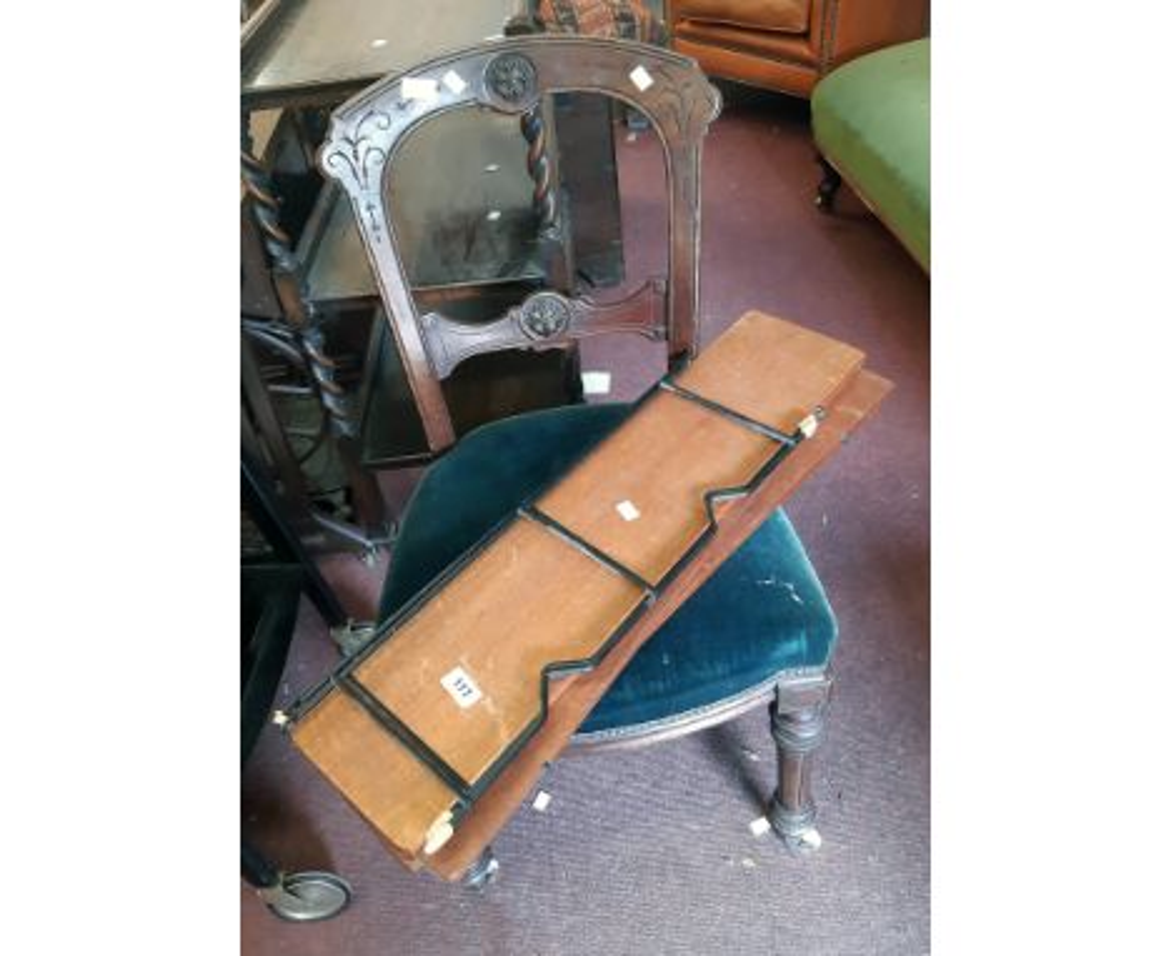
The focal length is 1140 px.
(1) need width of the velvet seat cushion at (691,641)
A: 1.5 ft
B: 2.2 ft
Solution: A
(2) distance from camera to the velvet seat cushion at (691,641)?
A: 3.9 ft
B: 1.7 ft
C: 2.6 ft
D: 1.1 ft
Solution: A
